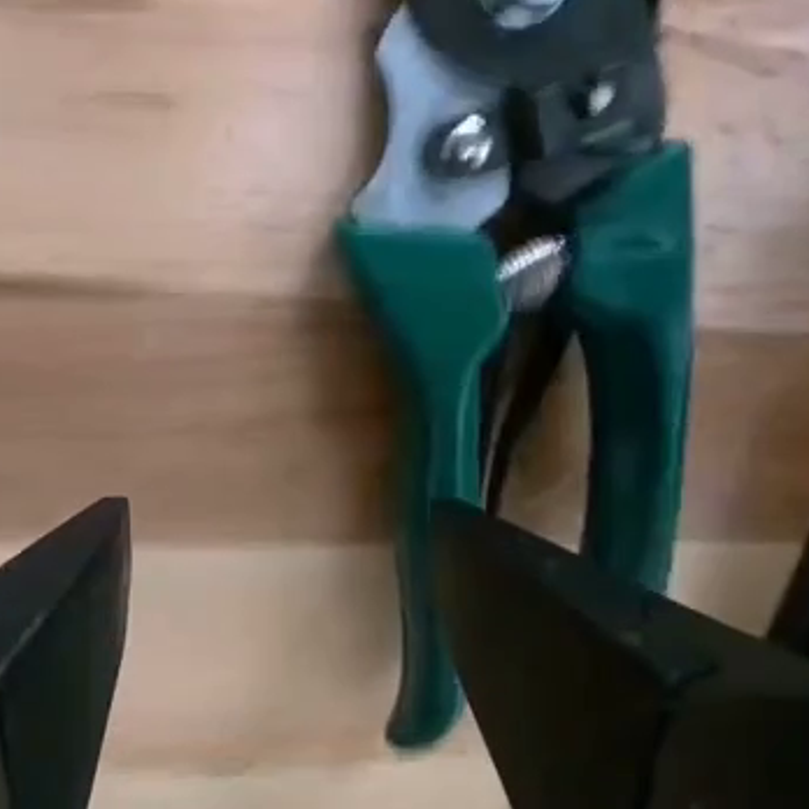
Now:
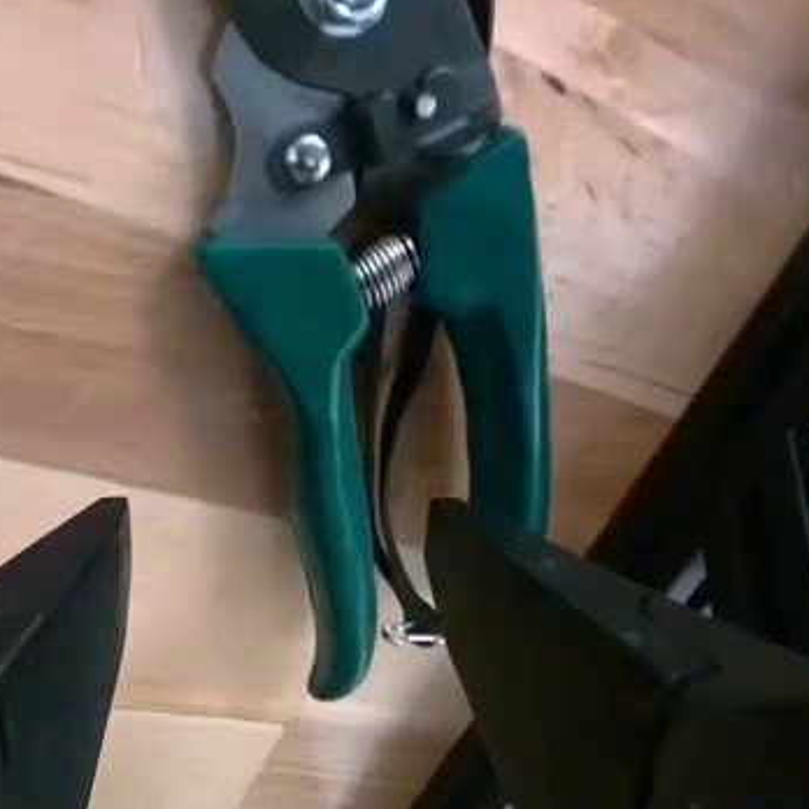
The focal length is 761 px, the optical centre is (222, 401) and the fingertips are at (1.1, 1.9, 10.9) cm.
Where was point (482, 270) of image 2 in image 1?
[633, 278]
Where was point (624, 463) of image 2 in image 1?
out of view
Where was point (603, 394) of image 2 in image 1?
[795, 334]
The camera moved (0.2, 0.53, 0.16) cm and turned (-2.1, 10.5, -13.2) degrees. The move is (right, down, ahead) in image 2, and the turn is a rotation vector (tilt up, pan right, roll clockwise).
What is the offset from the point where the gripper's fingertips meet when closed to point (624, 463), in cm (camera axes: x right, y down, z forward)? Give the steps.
In image 1: out of view, so can't triangulate
Depth ≈ 16.6 cm
Right of the camera = (x − centre x) × depth / focal length = (624 − 222) × 16.6 / 761 = 8.8 cm
Down from the camera = (y − centre y) × depth / focal length = (463 − 401) × 16.6 / 761 = 1.4 cm
Offset = (right, down, depth) − fingertips = (8.8, 1.4, 16.6) − (1.1, 1.9, 10.9) = (7.7, -0.5, 5.7) cm
Between the fingers? no
